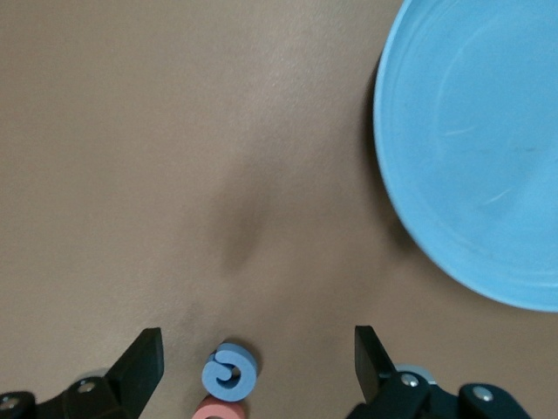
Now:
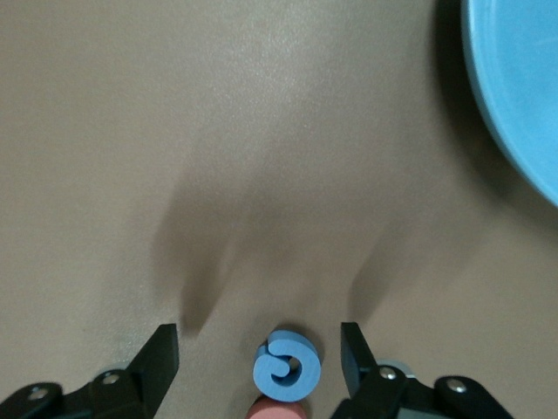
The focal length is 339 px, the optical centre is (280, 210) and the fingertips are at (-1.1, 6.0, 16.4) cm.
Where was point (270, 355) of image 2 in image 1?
[216, 362]
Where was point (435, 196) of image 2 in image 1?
[358, 243]
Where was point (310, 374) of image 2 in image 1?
[247, 381]
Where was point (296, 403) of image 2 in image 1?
[236, 403]
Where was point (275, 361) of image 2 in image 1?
[220, 367]
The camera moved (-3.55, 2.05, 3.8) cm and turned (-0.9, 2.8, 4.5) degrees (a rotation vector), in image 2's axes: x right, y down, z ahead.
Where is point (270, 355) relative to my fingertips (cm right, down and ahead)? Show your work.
Same point in image 1: (216, 362)
Lens distortion: small
Corrected for the turn = (216, 362) rotated by (0.9, -2.8, -4.5) degrees = (211, 362)
Shift in x = 211 − 270 = -59 px
Pixels from centre = 211 − 280 = -69 px
Depth = (focal length × move right − pixels from centre × move ahead) / shift = (339 × (-3.55) − (-69) × 3.8) / (-59) = (-1203.45 − (-262.2)) / (-59) = -941.25 / (-59) = 16.0 cm
Right of the camera = (x − centre x) × depth / focal length = (270 − 280) × 16.0 / 339 = -0.5 cm
Down from the camera = (y − centre y) × depth / focal length = (355 − 210) × 16.0 / 339 = 6.8 cm
Offset = (right, down, depth) − fingertips = (-0.5, 6.8, 16.0) − (-1.1, 6.0, 16.4) = (0.6, 0.8, -0.4) cm
Would closing now pinch that exact spot? yes
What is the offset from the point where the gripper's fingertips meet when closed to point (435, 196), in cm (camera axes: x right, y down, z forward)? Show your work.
Same point in image 1: (358, 243)
Lens distortion: small
Corrected for the turn = (358, 243) rotated by (0.9, -2.8, -4.5) degrees = (343, 232)
Shift in x = 343 − 435 = -92 px
Pixels from centre = 343 − 280 = 63 px
Depth = (focal length × move right − pixels from centre × move ahead) / shift = (339 × (-3.55) − 63 × 3.8) / (-92) = (-1203.45 − 239.4) / (-92) = -1442.85 / (-92) = 15.7 cm
Right of the camera = (x − centre x) × depth / focal length = (435 − 280) × 15.7 / 339 = 7.2 cm
Down from the camera = (y − centre y) × depth / focal length = (196 − 210) × 15.7 / 339 = -0.6 cm
Offset = (right, down, depth) − fingertips = (7.2, -0.6, 15.7) − (-1.1, 6.0, 16.4) = (8.3, -6.6, -0.7) cm
Would closing now pinch that exact spot? no
